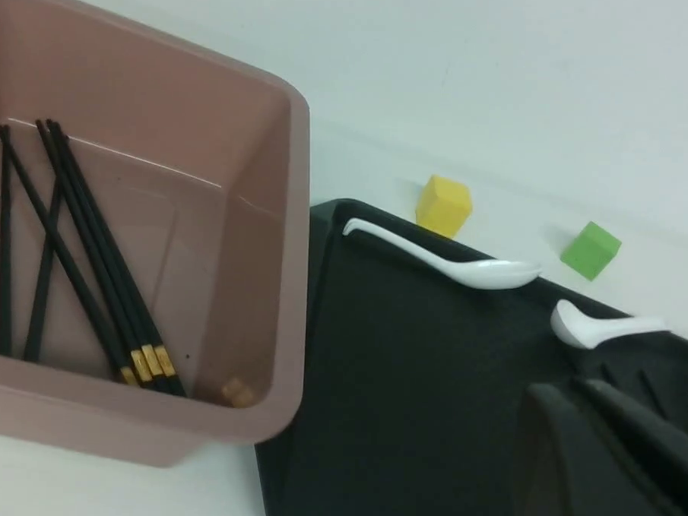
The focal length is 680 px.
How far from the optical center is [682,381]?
1.914 feet

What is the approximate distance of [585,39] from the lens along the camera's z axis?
651mm

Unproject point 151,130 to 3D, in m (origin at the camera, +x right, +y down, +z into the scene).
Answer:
(-0.139, -0.092, 0.488)

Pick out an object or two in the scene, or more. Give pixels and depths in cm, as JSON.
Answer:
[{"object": "bin", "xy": [294, 211], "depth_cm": 38.6}, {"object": "tray", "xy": [416, 378], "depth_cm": 45.9}]

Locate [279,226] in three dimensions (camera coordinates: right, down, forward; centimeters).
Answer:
(-3.6, -1.8, 38.3)

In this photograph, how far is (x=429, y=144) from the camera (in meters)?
0.709

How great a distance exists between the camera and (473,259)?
1.897 ft

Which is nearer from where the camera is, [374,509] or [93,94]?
[374,509]

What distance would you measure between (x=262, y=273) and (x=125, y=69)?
18.8cm

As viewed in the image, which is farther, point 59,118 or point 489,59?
point 489,59

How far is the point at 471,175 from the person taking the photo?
722 millimetres

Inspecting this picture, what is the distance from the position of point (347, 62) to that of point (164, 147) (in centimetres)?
21.9

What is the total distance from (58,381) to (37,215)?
203 millimetres

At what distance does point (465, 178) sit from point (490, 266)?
0.183m

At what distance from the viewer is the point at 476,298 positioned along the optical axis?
0.555 m

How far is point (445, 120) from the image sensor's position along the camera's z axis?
69.3 centimetres

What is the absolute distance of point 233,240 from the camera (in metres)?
0.454

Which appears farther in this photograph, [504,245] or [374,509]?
[504,245]
